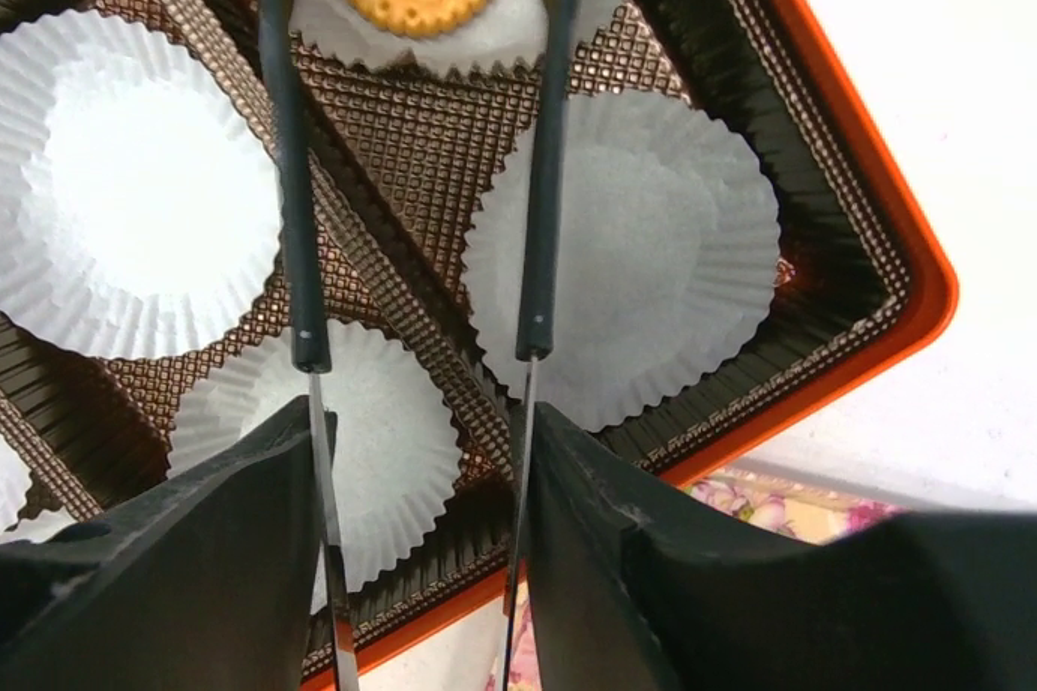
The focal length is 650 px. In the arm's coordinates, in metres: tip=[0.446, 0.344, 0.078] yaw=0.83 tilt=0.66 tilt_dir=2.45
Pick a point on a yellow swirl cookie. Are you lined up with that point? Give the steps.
Yellow swirl cookie: at (417, 3)
Going straight down, the gripper lands at: (424, 384)
Offset right in the image ≈ -0.002 m
Offset up in the image ≈ 0.096 m
Image right, in the arm's axes = (cos(yaw), sin(yaw)) = (cos(0.83), sin(0.83)) = (0.675, 0.738)
Image up, in the arm's axes = (-sin(yaw), cos(yaw)) = (-0.738, 0.675)
Move = offset right · image right + offset up · image up = -0.002 · (0.675, 0.738) + 0.096 · (-0.738, 0.675) = (-0.072, 0.063) m
Target = tip + move = (0.446, 0.344) + (-0.072, 0.063) = (0.374, 0.407) m
Distance to move = √((-0.072)² + 0.063²) = 0.096 m
Lined up (within 0.02 m)? 0.096 ≥ 0.02, so no
